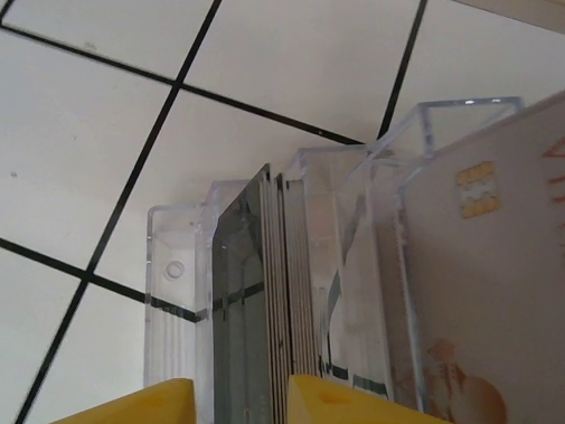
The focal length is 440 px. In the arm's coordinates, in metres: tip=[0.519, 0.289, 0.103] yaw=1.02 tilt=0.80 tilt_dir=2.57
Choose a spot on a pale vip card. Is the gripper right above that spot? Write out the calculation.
Pale vip card: at (495, 216)
Where the gripper would land: (240, 399)
Offset right in the image ≈ 0.051 m
Offset up in the image ≈ 0.035 m
Image right, in the arm's axes = (cos(yaw), sin(yaw)) = (cos(1.02), sin(1.02)) = (0.523, 0.852)
Image up, in the arm's axes = (-sin(yaw), cos(yaw)) = (-0.852, 0.523)
Move = offset right × image right + offset up × image up = 0.051 × (0.523, 0.852) + 0.035 × (-0.852, 0.523) = (-0.003, 0.062) m
Goal = tip + move = (0.519, 0.289) + (-0.003, 0.062) = (0.516, 0.351) m
Distance to move = √((-0.003)² + 0.062²) = 0.062 m
Lined up (within 0.02 m)? 0.062 ≥ 0.02, so no
